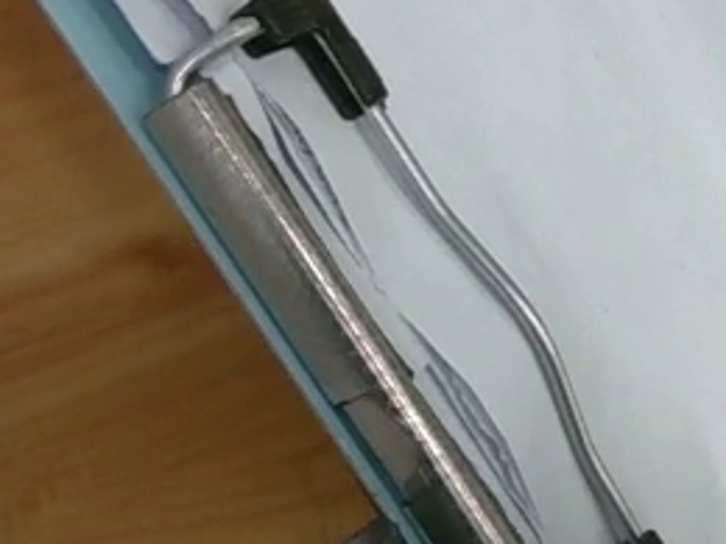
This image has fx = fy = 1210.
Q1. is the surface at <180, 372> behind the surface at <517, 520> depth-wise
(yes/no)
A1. Yes

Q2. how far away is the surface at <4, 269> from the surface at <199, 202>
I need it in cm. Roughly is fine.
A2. 16

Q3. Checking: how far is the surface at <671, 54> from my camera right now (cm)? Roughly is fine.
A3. 20

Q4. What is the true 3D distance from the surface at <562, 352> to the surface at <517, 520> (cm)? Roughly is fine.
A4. 3

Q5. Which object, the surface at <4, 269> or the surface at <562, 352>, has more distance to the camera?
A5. surface at <4, 269>

